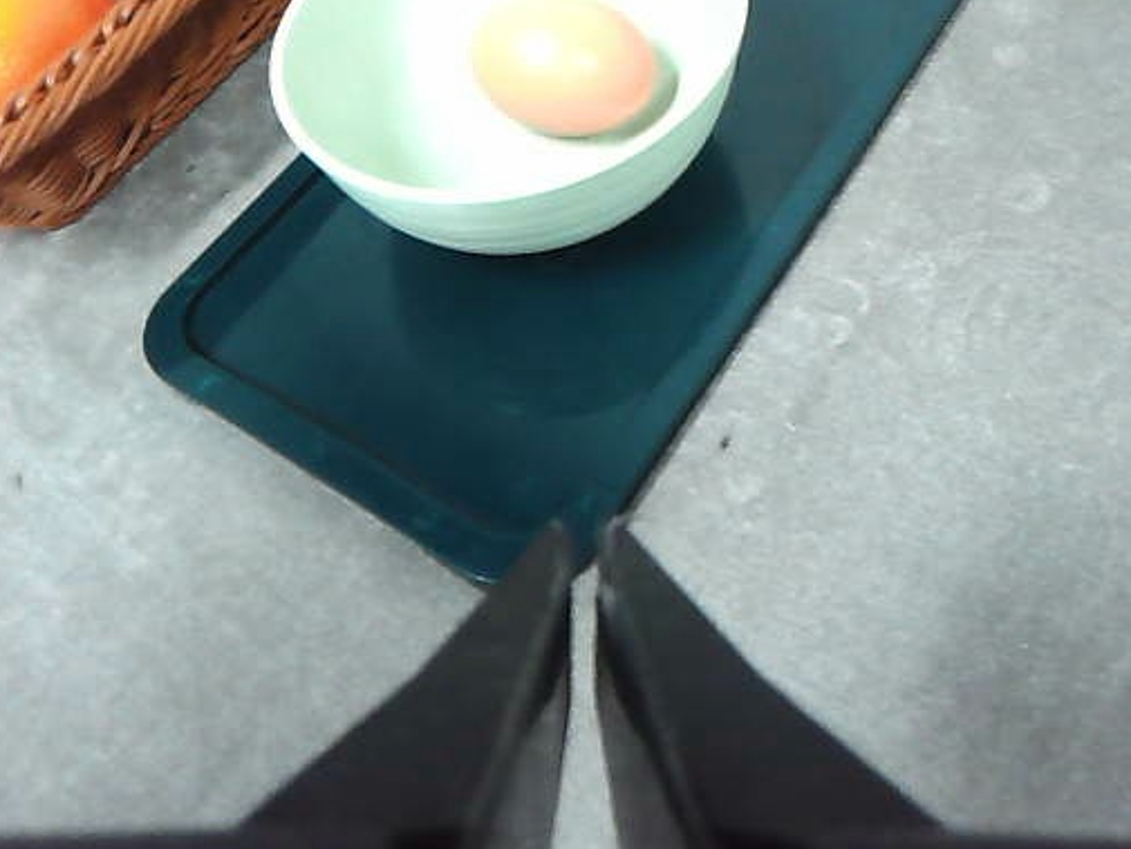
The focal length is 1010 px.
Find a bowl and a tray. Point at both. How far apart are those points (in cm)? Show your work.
Bowl: pixel (379, 101), depth ≈ 31.9 cm
Tray: pixel (480, 399), depth ≈ 28.5 cm
Gap in the image plane ≈ 9.7 cm
Depth gap = 31.9 - 28.5 = 3.4 cm
Total distance = sqrt(gap in the image plane^2 + depth gap^2) = sqrt(9.7^2 + 3.4^2) = 10.3 cm
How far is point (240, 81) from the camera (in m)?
0.382
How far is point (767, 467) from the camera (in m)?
0.265
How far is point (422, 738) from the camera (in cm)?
7.7
